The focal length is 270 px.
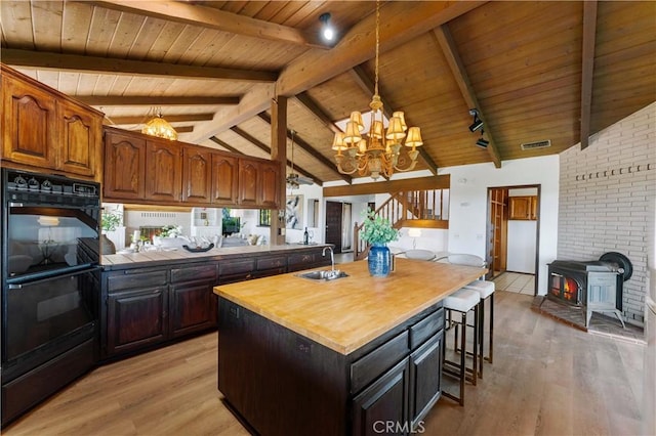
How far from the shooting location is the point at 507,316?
4.05 m

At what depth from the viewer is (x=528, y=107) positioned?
426 cm

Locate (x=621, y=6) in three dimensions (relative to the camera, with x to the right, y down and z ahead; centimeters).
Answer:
(302, -218, 277)

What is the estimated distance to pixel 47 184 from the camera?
2.02 meters

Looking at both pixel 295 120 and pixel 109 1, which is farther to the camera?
pixel 295 120

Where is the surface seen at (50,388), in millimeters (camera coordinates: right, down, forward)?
(-2114, 1301, 2053)

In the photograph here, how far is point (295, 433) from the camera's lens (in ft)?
4.63

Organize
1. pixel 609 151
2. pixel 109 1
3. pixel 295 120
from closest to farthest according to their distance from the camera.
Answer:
pixel 109 1, pixel 609 151, pixel 295 120

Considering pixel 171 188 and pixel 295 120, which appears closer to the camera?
pixel 171 188

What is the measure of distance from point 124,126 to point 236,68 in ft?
13.0

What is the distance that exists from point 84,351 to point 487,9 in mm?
5300

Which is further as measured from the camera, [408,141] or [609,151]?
[609,151]

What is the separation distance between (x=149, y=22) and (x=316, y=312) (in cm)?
315

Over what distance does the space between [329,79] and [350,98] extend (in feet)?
2.95

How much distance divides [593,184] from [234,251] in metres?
5.85

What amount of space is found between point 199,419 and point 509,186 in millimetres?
6370

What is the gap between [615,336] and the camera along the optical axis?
3.31 metres

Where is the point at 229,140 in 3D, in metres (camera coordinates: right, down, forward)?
(-3.04, -2.38, 8.27)

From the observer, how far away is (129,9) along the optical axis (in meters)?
2.21

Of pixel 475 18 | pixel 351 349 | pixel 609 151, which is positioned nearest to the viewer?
pixel 351 349

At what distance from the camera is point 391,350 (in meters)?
1.46

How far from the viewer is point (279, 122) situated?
4.43m

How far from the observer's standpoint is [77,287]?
2273 mm
